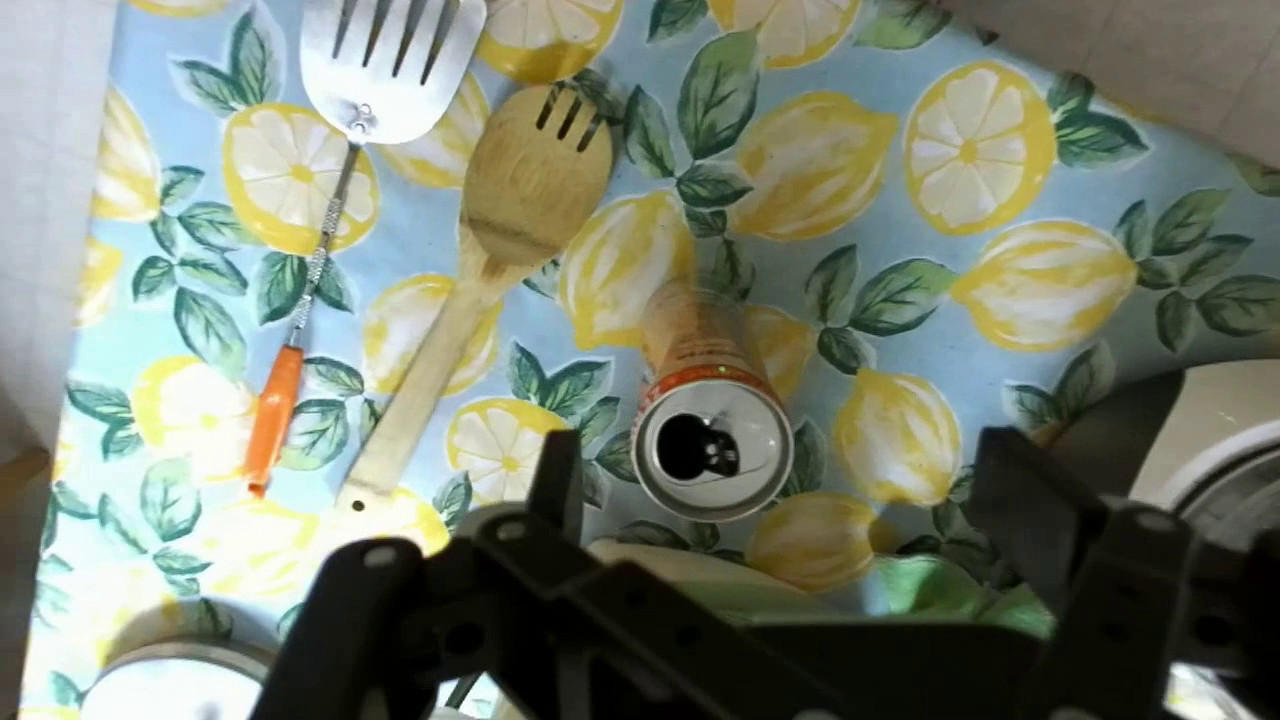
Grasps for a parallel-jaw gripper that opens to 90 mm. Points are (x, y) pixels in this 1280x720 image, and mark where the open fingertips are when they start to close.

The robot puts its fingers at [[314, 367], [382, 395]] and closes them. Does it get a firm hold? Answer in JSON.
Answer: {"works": false, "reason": "misses"}

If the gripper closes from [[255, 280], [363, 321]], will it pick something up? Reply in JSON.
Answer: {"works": false, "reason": "misses"}

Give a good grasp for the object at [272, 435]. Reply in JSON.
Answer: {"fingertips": [[245, 400], [313, 427]]}

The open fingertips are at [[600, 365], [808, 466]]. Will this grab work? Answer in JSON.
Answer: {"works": true}

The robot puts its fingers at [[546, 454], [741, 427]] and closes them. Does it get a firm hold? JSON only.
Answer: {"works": false, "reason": "finger_hits_object"}

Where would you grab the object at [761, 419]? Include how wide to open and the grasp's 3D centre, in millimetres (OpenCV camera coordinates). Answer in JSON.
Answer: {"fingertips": [[607, 425], [809, 405]], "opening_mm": 75, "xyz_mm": [23, 18, 273]}

